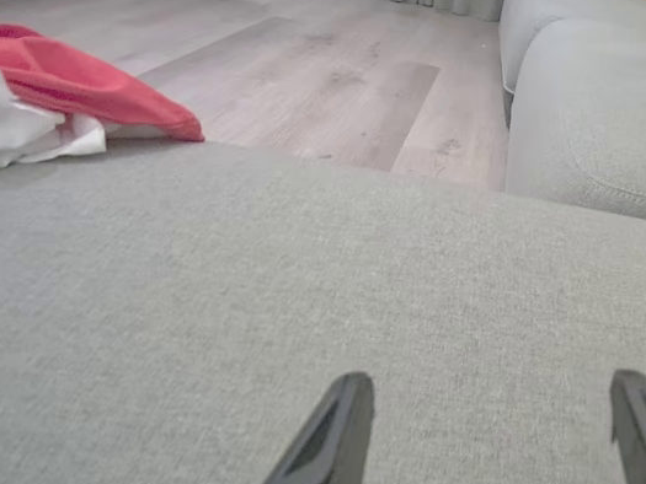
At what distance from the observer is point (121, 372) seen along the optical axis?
23.9cm

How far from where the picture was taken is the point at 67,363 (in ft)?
0.803

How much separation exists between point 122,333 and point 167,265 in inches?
2.01

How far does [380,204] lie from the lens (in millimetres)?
381

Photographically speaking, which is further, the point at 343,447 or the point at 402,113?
the point at 402,113

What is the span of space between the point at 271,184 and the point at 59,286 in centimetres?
14.7

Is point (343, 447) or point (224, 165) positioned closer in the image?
point (343, 447)

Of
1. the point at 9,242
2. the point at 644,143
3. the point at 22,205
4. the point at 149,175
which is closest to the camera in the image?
the point at 9,242

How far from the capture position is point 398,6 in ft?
11.238

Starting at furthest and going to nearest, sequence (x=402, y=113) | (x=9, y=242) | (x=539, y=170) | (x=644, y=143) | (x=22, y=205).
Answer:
(x=402, y=113) → (x=539, y=170) → (x=644, y=143) → (x=22, y=205) → (x=9, y=242)

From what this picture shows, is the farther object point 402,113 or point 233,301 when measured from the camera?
point 402,113

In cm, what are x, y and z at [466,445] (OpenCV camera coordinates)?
(4.9, 7.1, 20.1)

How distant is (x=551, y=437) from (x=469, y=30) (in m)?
3.167

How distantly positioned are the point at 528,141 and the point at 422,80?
52.00 inches

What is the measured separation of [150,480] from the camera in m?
0.196

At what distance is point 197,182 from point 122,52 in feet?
5.847

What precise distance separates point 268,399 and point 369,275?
0.094 metres

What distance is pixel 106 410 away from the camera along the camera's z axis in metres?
0.222

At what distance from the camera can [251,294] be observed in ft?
0.926

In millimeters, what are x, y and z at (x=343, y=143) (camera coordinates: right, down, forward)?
(58, -238, 1557)

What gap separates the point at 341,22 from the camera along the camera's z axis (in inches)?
111.90

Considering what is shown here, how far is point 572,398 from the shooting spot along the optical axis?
0.717ft

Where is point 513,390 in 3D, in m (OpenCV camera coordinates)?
(0.074, 0.058, 0.225)
